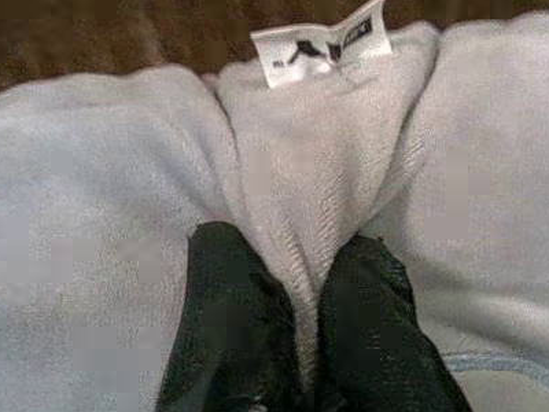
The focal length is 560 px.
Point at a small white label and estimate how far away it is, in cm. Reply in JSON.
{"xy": [324, 41], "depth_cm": 13.7}
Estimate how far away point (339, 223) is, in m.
0.09
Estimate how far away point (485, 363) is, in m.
0.11
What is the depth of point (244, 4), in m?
0.35
